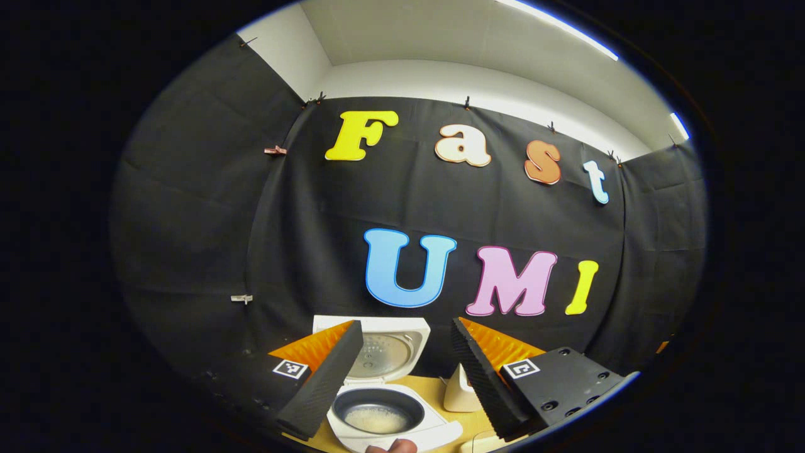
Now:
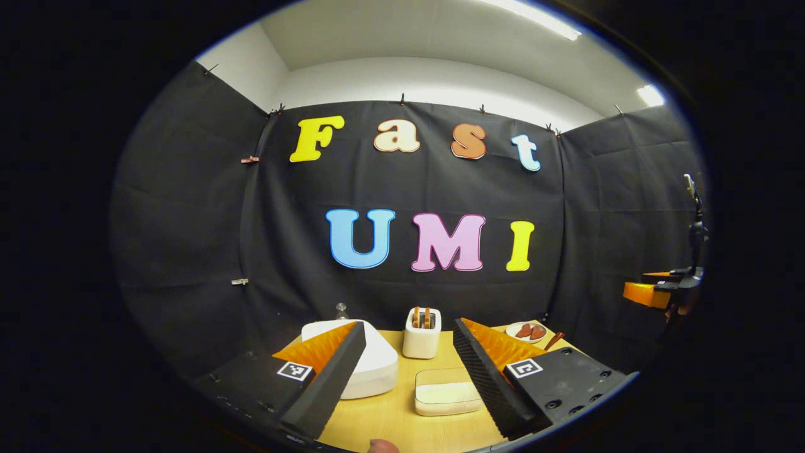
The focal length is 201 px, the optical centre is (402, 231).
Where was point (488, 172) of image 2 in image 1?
[561, 200]
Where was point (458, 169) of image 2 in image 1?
[530, 194]
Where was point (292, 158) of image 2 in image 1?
[328, 155]
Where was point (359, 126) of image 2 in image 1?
[416, 127]
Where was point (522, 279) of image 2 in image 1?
[575, 322]
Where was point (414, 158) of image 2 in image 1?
[482, 175]
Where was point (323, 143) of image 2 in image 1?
[370, 141]
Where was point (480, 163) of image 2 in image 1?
[553, 190]
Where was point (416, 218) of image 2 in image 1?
[482, 251]
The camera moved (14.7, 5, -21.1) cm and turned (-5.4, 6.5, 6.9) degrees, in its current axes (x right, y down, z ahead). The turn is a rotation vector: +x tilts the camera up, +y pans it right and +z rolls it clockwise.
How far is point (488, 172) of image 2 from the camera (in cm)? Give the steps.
Match in image 1: (561, 200)
Lens distortion: too large to triangulate
Estimated depth ≈ 92.9 cm
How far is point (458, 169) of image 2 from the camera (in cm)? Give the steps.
Match in image 1: (530, 194)
Lens distortion: too large to triangulate
Estimated depth ≈ 93.9 cm
